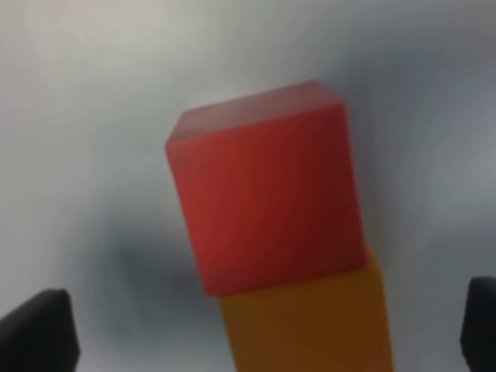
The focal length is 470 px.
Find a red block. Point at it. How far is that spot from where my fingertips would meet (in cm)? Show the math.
Where the fingertips would meet: at (264, 308), depth: about 12.0 cm
Red block: at (260, 162), depth: about 10.4 cm
Ahead = object depth - fingertip depth = 10.4 - 12.0 = -1.6 cm
Right of the fingertips: about -0.1 cm
Down from the fingertips: about -3.7 cm
Total distance = sqrt(ahead^2 + right^2 + down^2) = sqrt((-1.6)^2 + (-0.1)^2 + (-3.7)^2) = 4.0 cm
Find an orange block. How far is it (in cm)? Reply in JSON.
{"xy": [322, 325], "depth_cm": 11.9}
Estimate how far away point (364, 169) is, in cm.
14.7
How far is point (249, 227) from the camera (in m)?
0.109
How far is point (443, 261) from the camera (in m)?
0.161
